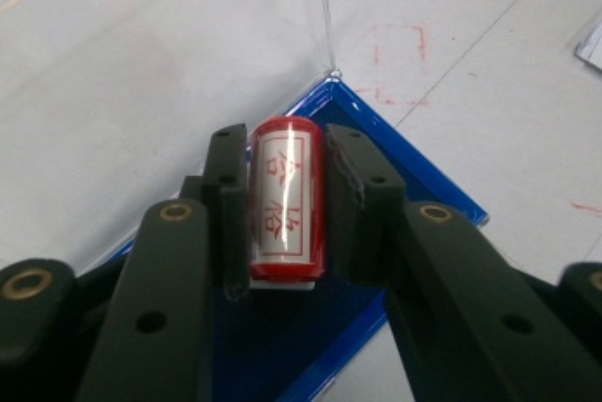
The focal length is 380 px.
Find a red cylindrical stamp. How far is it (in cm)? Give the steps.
Pixel: (286, 180)
Edges: (286, 117), (286, 282)
Size in pixels = 282 - 117 = 165 px
Actual size: about 4.6 cm
Distance from the camera = focal length * actual size / size in pixels = 380 * 4.6 / 165 = 10.6 cm
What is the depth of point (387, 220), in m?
0.084
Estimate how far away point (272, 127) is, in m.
0.108
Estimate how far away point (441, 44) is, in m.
0.179
